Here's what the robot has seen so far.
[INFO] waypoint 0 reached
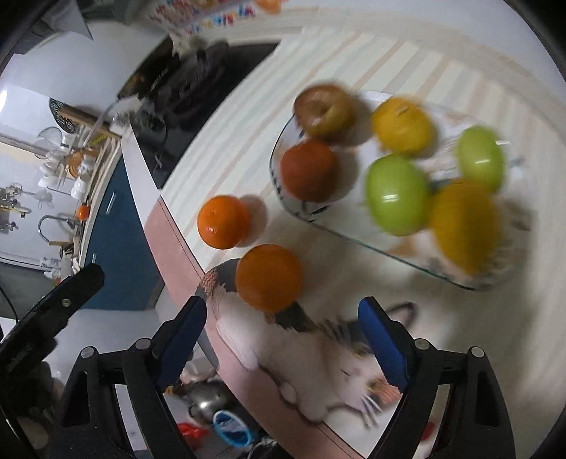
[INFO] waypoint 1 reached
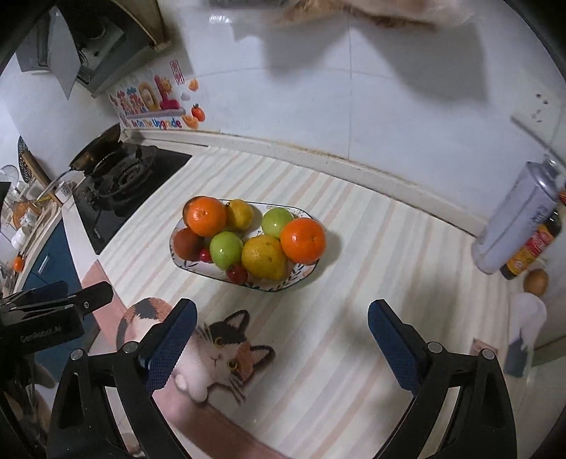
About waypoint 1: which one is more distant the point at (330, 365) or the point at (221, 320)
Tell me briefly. The point at (221, 320).
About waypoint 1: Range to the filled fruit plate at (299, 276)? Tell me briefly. It's 31.2 centimeters away.
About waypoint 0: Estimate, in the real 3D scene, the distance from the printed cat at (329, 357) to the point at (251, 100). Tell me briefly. Straight line: 38.2 centimeters.
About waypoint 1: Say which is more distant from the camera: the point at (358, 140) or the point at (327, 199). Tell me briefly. That would be the point at (327, 199).
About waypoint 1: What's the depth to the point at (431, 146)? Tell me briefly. Maybe 27.6 centimeters.
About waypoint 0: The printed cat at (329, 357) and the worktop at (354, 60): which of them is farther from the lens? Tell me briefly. Probably the worktop.
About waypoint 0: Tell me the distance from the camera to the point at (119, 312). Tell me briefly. The camera is 132.5 centimeters from the point at (119, 312).
